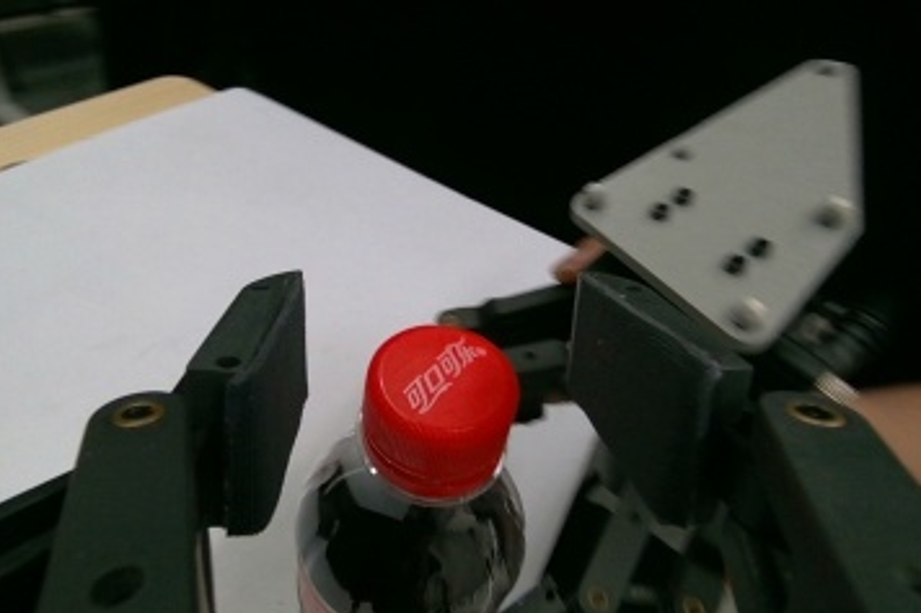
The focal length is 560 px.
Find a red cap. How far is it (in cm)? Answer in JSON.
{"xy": [441, 399], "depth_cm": 11.9}
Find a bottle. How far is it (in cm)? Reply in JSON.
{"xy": [410, 510], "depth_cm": 13.6}
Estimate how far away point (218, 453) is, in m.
0.078
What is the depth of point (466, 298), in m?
0.454
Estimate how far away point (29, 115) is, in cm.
149.8
